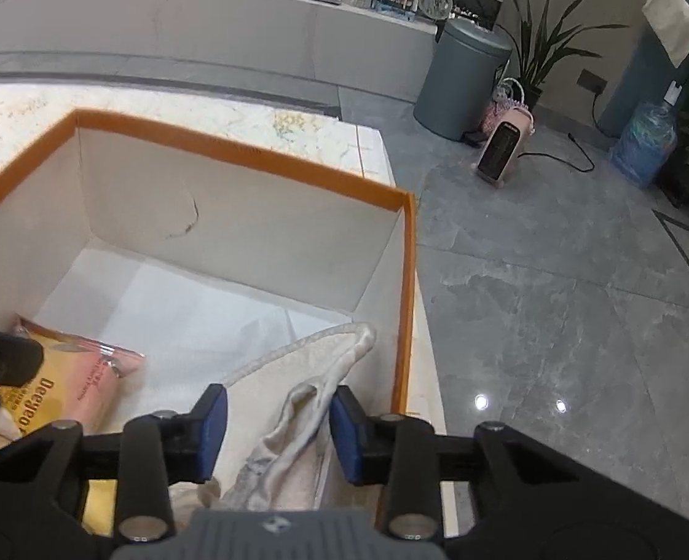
Distance of the surface at x=122, y=149 from the lens? about 238 millimetres
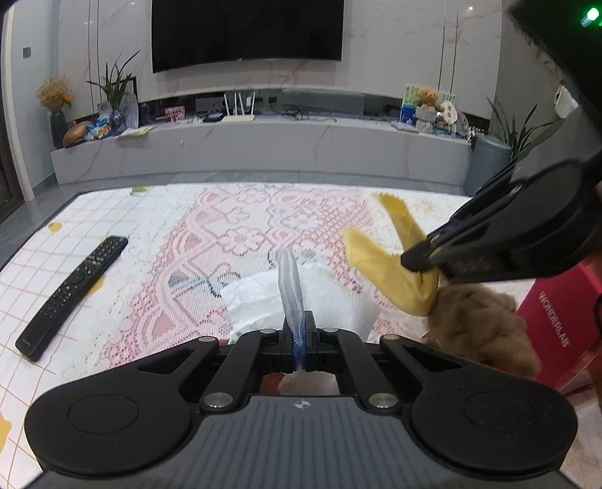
Distance of the surface at x=479, y=138 from the lens? about 1308 millimetres
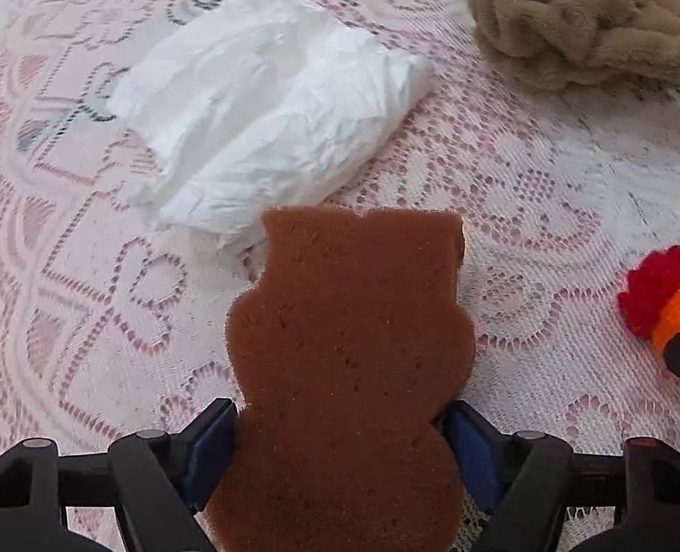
Distance of the surface at x=250, y=220 from the lens? about 181 millimetres
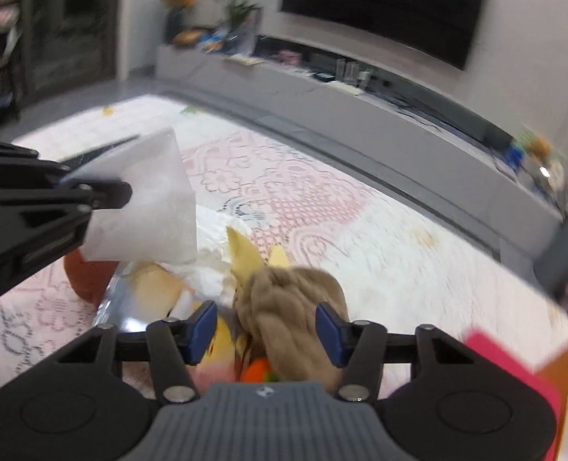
Distance of the surface at x=174, y=94 from the lens? about 1832 millimetres
